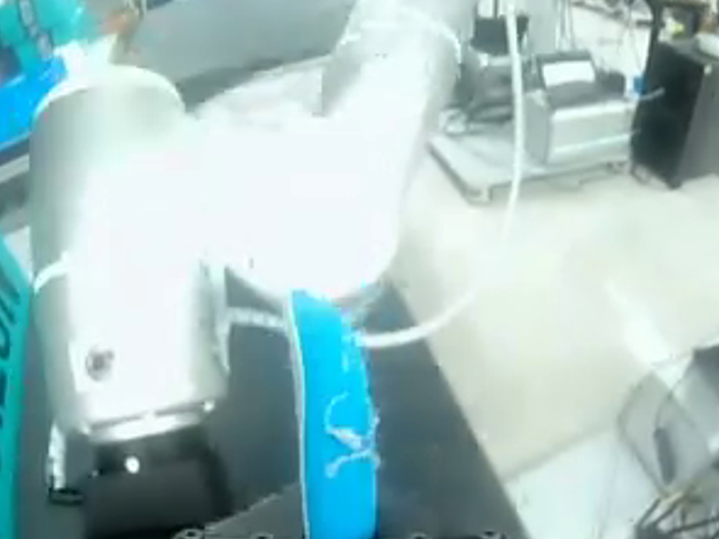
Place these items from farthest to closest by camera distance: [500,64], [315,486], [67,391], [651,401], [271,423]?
1. [500,64]
2. [651,401]
3. [271,423]
4. [67,391]
5. [315,486]

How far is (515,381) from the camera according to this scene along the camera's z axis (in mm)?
1242

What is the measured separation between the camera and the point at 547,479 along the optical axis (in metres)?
0.964

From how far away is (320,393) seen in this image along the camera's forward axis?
0.311 ft

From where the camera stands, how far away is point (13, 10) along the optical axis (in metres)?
1.250

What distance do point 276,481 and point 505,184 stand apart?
1.624 metres

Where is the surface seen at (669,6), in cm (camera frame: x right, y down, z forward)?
(119.7, -103.3, 153.9)

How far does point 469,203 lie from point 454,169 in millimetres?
143

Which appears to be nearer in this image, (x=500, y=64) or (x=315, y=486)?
(x=315, y=486)

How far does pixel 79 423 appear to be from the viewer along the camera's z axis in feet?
0.670

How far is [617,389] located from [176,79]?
1.298 metres

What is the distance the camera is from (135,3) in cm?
470.0

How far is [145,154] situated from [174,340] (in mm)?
96

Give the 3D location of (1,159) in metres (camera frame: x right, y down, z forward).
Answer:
(-0.839, -0.275, 0.985)

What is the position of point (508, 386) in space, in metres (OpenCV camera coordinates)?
(0.375, 0.289, 1.235)

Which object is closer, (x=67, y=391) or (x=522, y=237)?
(x=67, y=391)

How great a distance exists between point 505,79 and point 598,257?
3.153ft

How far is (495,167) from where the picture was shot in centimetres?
183.9

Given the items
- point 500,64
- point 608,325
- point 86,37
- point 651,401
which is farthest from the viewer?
point 500,64

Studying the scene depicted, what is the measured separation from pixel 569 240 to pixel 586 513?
98.1cm

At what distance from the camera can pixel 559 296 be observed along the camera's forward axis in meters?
1.451

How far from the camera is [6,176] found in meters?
1.010
